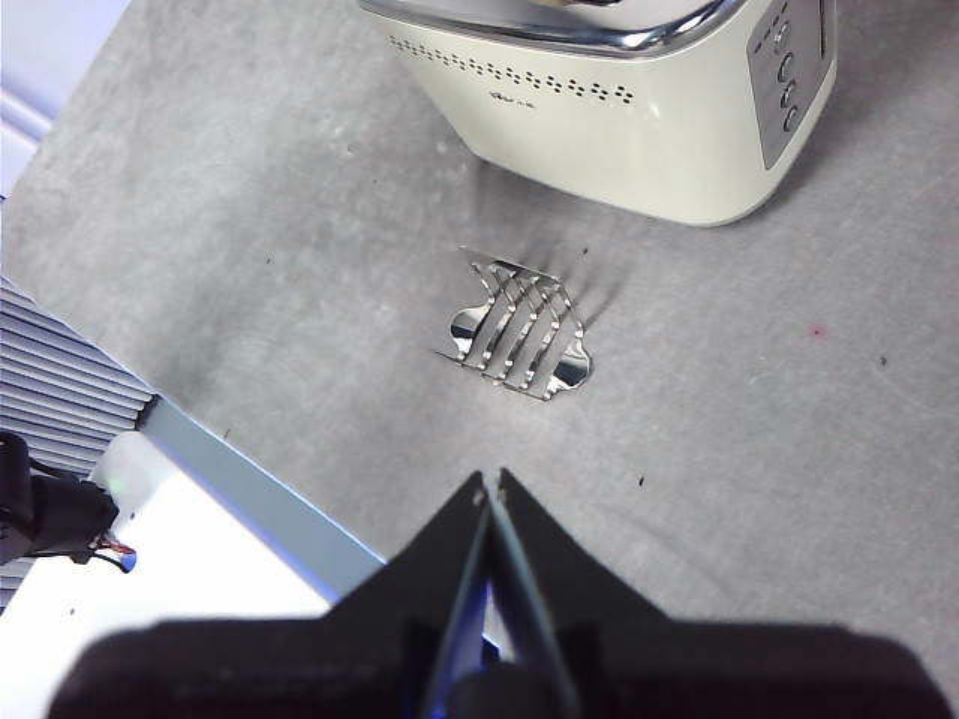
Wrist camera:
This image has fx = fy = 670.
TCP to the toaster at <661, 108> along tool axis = 0.238 m.
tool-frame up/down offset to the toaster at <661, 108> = Up: 0.066 m.
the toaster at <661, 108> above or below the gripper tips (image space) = Above.
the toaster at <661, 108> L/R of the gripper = Right.
